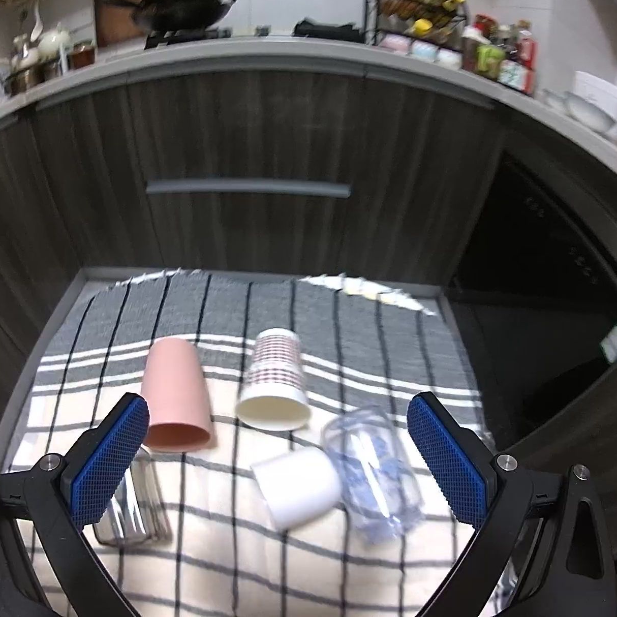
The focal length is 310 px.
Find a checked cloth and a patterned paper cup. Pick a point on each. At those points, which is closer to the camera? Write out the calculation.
Checked cloth: pixel (221, 566), depth ≈ 21.3 cm
Patterned paper cup: pixel (275, 380), depth ≈ 28.4 cm
Comparison: 21.3 < 28.4
Answer: checked cloth
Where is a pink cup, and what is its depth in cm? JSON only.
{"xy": [176, 396], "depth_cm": 27.2}
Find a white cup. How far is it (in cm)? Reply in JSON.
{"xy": [297, 488], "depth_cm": 21.9}
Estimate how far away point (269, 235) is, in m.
0.94
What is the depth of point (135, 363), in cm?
36.6
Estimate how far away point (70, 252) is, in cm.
100.0
